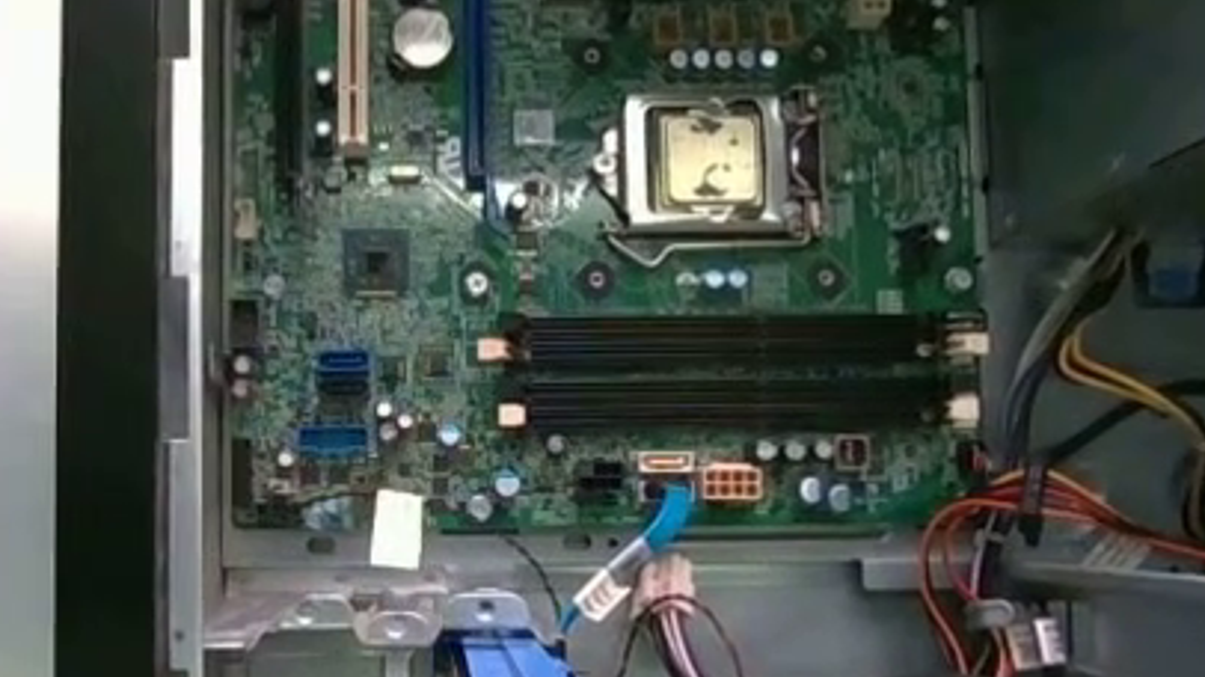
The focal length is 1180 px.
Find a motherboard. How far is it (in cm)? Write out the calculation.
Position in the image: (603, 194)
Opposite edges: (232, 138), (969, 138)
Apparent size = 969 - 232 = 737 px
Actual size: about 24.8 cm
Depth = focal length * actual size / apparent size = 1180 * 24.8 / 737 = 39.7 cm
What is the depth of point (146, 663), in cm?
22.3
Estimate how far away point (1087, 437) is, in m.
0.392
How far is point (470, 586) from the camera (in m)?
0.377
